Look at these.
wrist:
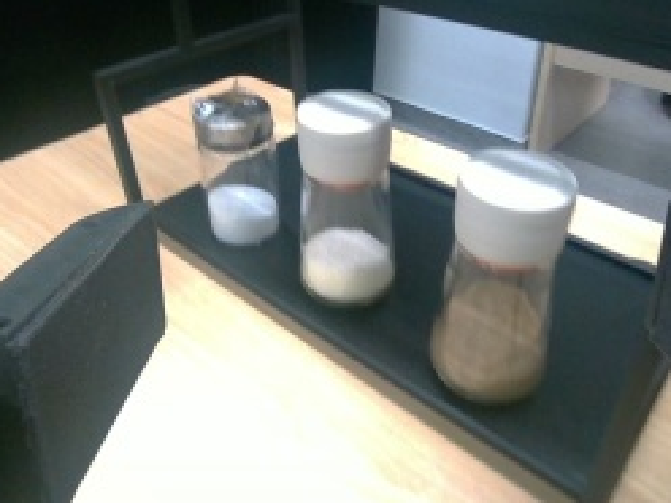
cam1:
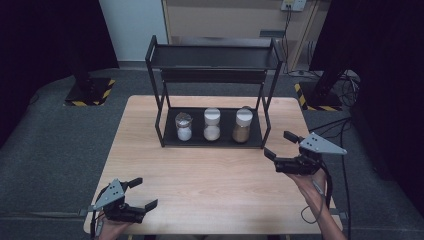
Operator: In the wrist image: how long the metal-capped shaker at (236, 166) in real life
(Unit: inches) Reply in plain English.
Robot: The longest visible dimension of the metal-capped shaker at (236, 166) is 4.7 in.
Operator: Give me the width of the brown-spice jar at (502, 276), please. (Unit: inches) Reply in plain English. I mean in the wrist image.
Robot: The estimated width of the brown-spice jar at (502, 276) is 2.0 in.
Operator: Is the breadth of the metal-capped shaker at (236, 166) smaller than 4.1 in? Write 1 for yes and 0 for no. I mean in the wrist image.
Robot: 1
